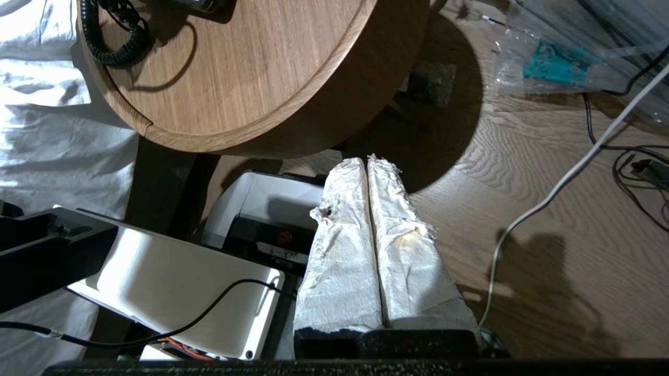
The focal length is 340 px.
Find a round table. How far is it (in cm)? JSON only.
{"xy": [251, 78], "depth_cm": 31.6}
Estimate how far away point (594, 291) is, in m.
0.700
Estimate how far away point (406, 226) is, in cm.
8.9
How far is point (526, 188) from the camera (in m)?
0.740
